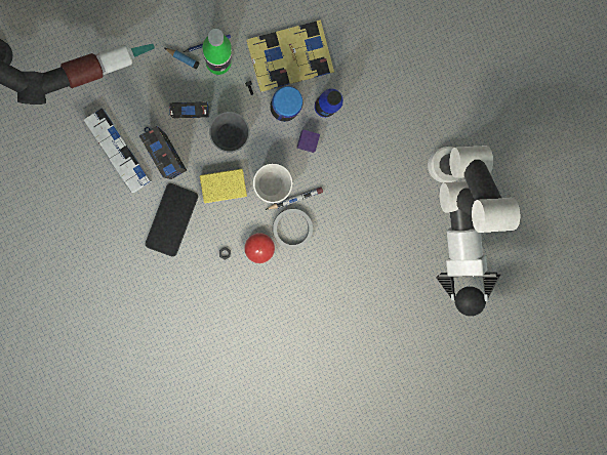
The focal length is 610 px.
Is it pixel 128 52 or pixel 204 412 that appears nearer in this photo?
pixel 128 52

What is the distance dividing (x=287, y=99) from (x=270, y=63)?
5.45 inches

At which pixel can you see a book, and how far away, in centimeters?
(290, 55), 142.8 centimeters

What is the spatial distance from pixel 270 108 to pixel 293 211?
0.247 meters

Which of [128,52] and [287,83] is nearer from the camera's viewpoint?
[128,52]

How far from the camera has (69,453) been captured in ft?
4.692

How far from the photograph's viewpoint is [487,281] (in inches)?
53.55

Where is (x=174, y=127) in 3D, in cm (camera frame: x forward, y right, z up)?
(141.6, -29.9, 23.2)

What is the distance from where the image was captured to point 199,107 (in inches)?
53.33

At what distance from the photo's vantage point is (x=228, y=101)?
4.680ft

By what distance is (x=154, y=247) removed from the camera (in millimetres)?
1418

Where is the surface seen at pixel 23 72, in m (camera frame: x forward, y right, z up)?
(1.171, -0.543, 0.301)

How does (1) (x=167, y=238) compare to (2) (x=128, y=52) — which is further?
(1) (x=167, y=238)

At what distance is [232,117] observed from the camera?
1.377 meters

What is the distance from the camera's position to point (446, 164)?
1.410 metres

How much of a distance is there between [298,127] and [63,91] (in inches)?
21.49

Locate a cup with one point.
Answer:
(273, 182)

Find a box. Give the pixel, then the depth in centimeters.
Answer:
(189,110), 135.2 centimeters

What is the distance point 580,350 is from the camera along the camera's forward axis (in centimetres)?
156.3

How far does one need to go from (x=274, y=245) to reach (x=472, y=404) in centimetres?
63.9
